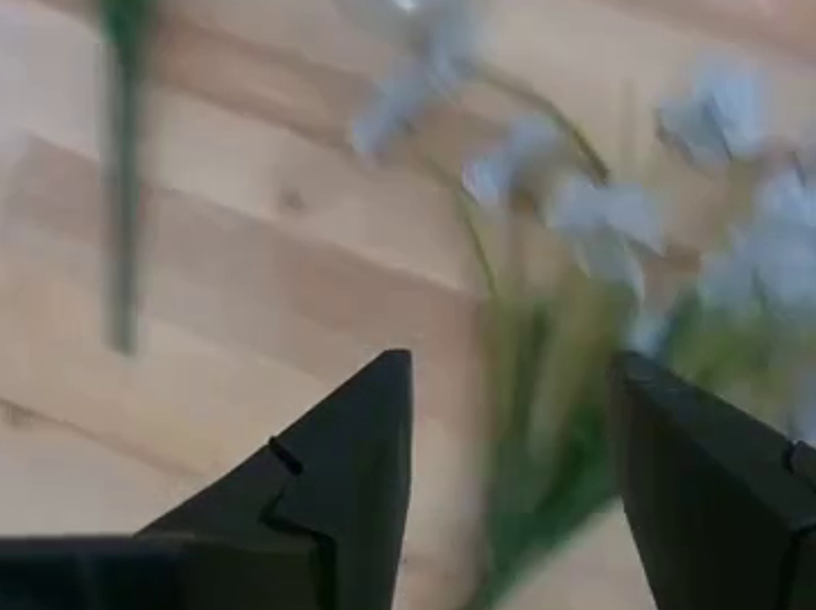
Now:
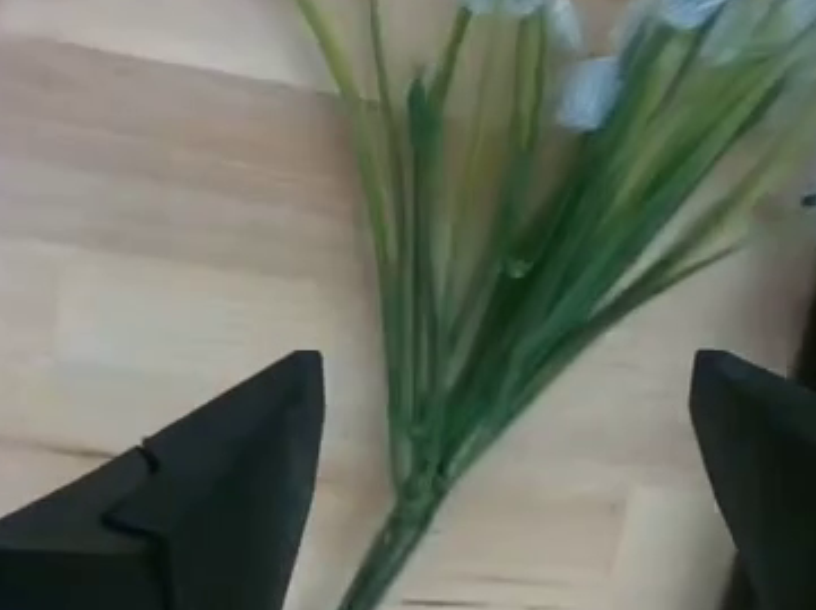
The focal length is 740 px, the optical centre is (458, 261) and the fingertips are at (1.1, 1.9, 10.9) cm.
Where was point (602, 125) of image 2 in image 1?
[656, 353]
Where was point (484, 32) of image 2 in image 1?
[586, 285]
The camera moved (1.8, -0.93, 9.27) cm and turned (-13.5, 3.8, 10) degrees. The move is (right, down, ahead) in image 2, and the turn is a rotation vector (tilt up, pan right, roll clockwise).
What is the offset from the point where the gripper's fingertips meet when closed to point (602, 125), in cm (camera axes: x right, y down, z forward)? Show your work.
Match in image 1: (656, 353)
Lens distortion: small
Without the rotation = (656, 353) rotated by (13.5, -3.8, -10) degrees = (603, 147)
Parallax in y = 147 − 125 = 22 px
Pixels from centre = 147 − 261 = -114 px
Depth = (focal length × move down − pixels from centre × move ahead) / parallax = (740 × (-0.93) − (-114) × 9.27) / 22 = (-688.2 − (-1056.78)) / 22 = 368.58 / 22 = 16.8 cm
Right of the camera = (x − centre x) × depth / focal length = (602 − 458) × 16.8 / 740 = 3.3 cm
Down from the camera = (y − centre y) × depth / focal length = (125 − 261) × 16.8 / 740 = -3.1 cm
From the fingertips = (right, down, depth) − fingertips = (3.3, -3.1, 16.8) − (1.1, 1.9, 10.9) = (2.2, -5.0, 5.9) cm
Between the fingers? no
